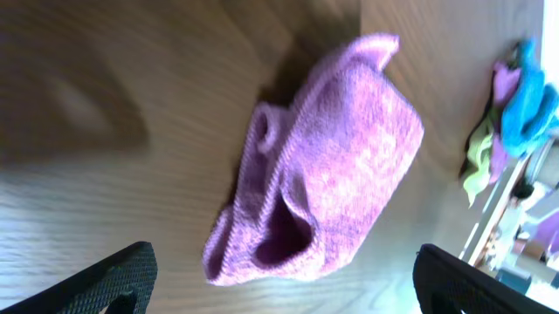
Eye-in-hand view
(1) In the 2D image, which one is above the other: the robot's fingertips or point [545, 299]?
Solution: The robot's fingertips.
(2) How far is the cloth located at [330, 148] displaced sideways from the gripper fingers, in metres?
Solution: Right 0.027 metres.
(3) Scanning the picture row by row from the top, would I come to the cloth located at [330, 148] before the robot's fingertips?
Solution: Yes.
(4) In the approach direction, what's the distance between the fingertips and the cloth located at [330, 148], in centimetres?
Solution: 6.7 centimetres.
